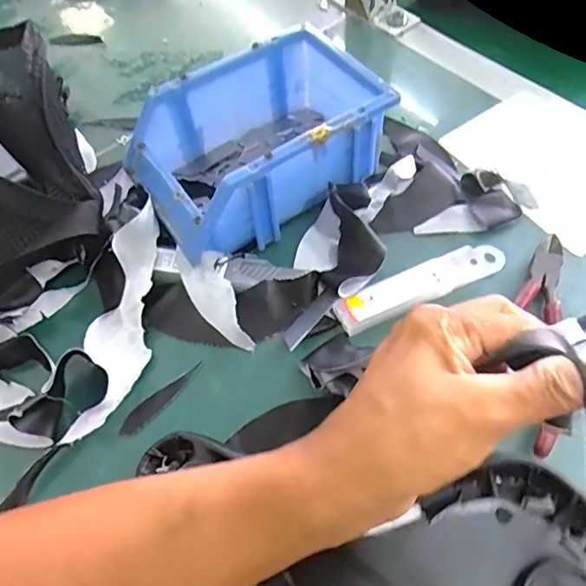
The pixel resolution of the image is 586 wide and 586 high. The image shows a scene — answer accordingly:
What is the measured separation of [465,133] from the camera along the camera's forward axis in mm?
448

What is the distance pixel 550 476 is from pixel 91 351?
26.9cm

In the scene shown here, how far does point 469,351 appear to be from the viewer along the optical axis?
20.9cm

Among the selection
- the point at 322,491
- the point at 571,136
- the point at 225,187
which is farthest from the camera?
the point at 571,136

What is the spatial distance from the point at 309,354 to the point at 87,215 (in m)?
0.19

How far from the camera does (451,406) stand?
18.6 cm

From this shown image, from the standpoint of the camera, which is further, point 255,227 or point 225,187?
point 255,227

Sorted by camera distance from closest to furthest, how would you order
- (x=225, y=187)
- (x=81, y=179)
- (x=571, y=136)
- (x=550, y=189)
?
(x=225, y=187), (x=81, y=179), (x=550, y=189), (x=571, y=136)

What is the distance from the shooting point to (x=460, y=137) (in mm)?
446

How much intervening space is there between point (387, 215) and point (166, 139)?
0.594 ft

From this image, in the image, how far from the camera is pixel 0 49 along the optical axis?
50.4 cm

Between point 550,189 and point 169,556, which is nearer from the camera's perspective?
point 169,556

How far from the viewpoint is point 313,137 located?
347 millimetres

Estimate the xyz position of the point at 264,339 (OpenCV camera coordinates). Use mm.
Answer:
(-19, 31, 352)

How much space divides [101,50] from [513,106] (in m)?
0.43

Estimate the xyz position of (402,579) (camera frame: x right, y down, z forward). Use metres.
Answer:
(0.048, 0.126, 0.232)

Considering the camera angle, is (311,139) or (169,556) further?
(311,139)

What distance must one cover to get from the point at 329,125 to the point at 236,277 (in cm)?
12.1

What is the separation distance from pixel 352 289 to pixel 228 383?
101 mm

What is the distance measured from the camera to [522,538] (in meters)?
0.23

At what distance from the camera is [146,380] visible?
0.34m

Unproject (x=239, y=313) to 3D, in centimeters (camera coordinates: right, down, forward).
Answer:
(-3.6, 1.4, 35.6)

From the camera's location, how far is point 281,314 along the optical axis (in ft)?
1.19
